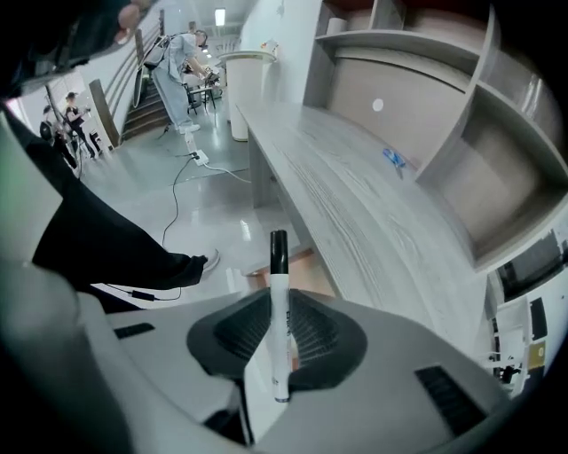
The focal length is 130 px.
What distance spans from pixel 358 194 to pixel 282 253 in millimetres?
133

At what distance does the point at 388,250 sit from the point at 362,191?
0.092 metres

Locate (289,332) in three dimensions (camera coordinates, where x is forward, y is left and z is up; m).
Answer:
(0.101, -0.007, -0.099)

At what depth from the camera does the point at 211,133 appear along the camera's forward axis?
3.985 ft

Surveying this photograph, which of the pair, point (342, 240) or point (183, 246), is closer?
point (342, 240)

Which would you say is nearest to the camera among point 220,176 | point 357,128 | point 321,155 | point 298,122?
point 321,155

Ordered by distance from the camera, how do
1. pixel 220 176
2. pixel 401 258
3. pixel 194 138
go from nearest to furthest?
1. pixel 401 258
2. pixel 220 176
3. pixel 194 138

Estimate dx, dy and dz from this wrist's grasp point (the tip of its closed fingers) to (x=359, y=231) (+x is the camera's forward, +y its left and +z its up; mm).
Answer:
(25, -90, 45)

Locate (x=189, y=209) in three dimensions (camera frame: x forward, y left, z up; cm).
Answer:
(93.8, 74.1, 11.5)

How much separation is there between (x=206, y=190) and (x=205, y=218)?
0.218 m

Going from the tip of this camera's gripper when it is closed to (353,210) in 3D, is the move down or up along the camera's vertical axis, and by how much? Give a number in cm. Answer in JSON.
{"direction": "up", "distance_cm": 6.9}

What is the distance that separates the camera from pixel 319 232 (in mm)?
127

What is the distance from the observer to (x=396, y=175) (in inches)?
8.93

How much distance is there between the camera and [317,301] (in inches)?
3.17

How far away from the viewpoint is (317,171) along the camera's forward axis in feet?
0.610

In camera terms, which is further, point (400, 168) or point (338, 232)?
point (400, 168)

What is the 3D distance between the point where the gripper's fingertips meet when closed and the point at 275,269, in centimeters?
1.6

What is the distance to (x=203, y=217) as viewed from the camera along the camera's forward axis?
0.943 meters

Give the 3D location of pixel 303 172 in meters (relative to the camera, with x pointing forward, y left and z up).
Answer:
(0.180, -0.029, 0.073)

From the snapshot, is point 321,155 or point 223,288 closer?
point 321,155

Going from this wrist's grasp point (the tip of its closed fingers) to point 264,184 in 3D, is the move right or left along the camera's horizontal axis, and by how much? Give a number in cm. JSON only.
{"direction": "left", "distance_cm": 11.6}

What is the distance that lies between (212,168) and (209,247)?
556mm

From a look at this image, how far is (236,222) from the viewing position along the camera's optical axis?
0.957 m

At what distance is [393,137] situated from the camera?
330 mm

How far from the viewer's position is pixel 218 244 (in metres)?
0.851

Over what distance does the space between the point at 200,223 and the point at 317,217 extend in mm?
1017

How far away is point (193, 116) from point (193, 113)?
0.382m
